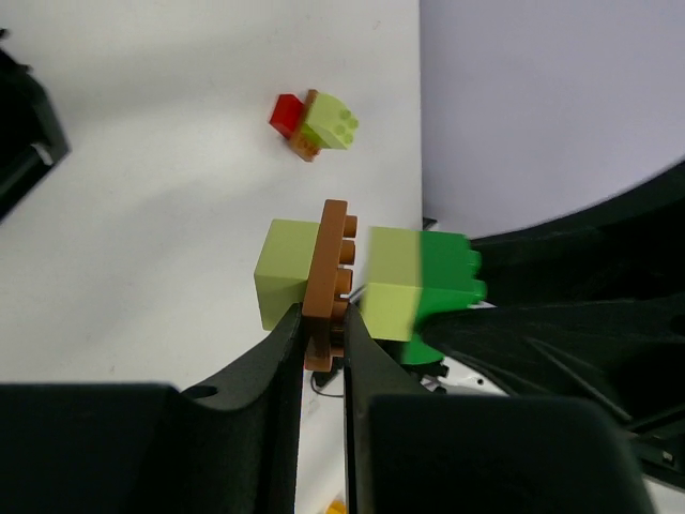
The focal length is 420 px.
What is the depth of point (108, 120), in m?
0.281
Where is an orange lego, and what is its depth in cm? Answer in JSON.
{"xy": [329, 284], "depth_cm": 13.8}
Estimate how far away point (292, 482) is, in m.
0.104
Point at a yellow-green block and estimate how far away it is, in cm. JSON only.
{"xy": [282, 272], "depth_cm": 14.2}
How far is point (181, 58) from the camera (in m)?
0.315
